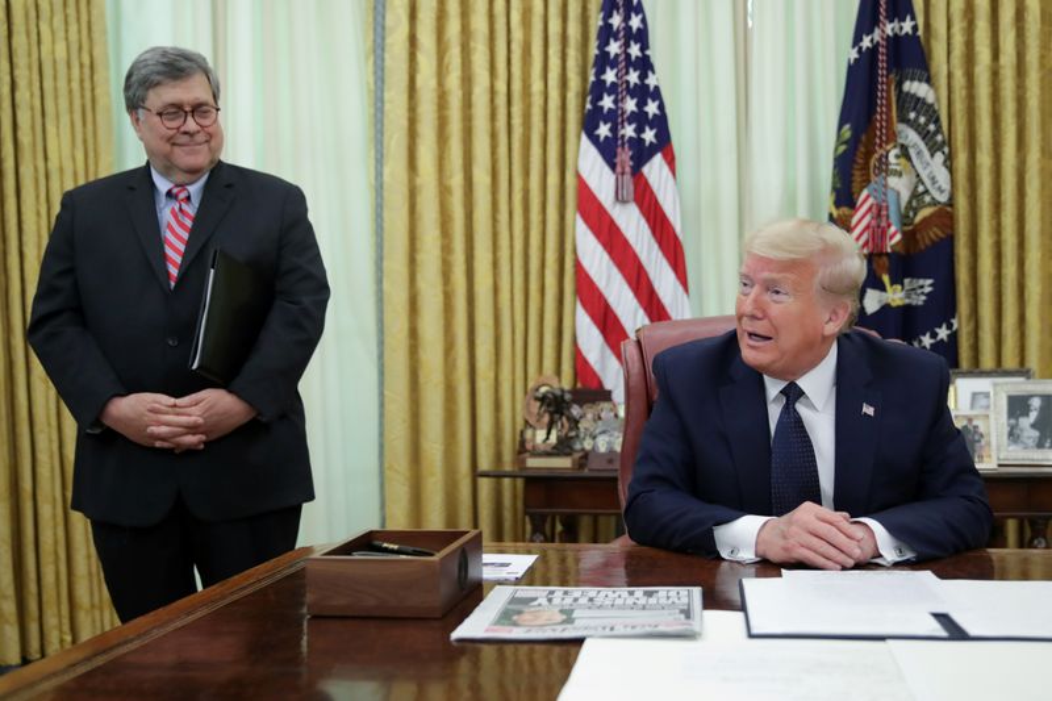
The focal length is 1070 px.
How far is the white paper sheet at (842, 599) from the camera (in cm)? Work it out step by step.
Opposite edges: (742, 603), (946, 604)
Real span ≈ 26.1 cm
Span in the image = √((946 − 742)² + (604 − 603)²) = 204 px
Distance from the camera = focal length × real span ÷ span in the image = 1070 × 26.1 ÷ 204 = 136.9 cm
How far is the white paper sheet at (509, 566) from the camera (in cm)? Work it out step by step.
Opposite edges: (482, 557), (537, 558)
Real span ≈ 8.9 cm
Span in the image = √((537 − 482)² + (558 − 557)²) = 55 px
Distance from the camera = focal length × real span ÷ span in the image = 1070 × 8.9 ÷ 55 = 173.1 cm
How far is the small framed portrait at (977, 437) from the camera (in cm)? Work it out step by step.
Opposite edges: (972, 411), (980, 470)
Real span ≈ 19.4 cm
Span in the image = √((980 − 972)² + (470 − 411)²) = 60 px
Distance from the camera = focal length × real span ÷ span in the image = 1070 × 19.4 ÷ 60 = 346.0 cm
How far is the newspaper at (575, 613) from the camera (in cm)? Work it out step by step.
Opposite edges: (469, 613), (702, 615)
Real span ≈ 29.2 cm
Span in the image = √((702 − 469)² + (615 − 613)²) = 233 px
Distance from the camera = focal length × real span ÷ span in the image = 1070 × 29.2 ÷ 233 = 134.1 cm
